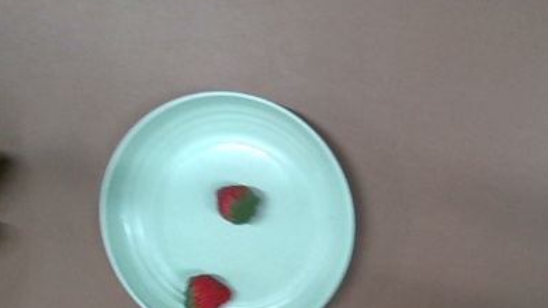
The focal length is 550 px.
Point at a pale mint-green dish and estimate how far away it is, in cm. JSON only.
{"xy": [204, 142], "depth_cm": 42.7}
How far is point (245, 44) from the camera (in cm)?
41.8
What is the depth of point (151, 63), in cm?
42.7
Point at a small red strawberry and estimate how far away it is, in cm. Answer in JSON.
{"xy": [207, 294], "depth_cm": 43.2}
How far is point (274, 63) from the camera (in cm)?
41.9
